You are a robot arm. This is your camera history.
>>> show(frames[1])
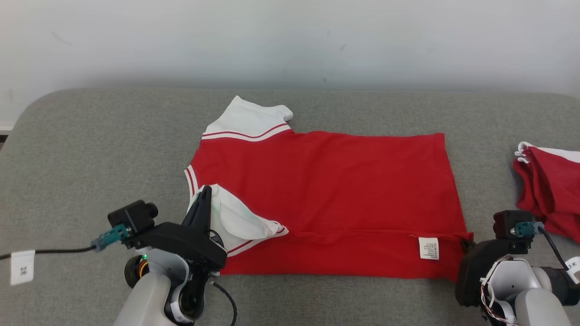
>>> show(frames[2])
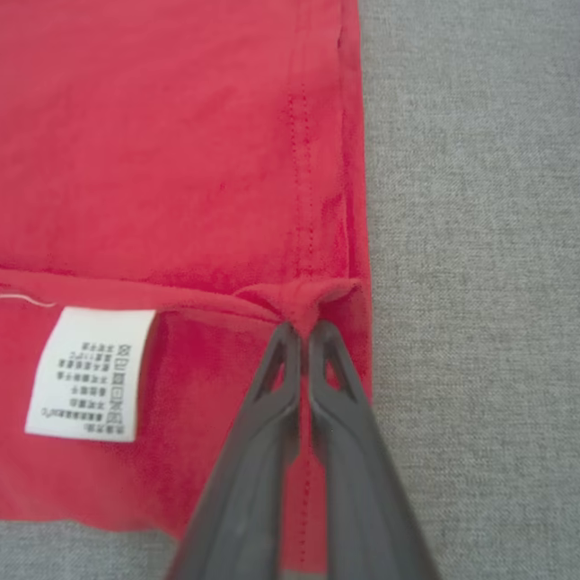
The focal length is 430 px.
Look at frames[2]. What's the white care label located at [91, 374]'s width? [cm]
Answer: Approx. 2.6 cm
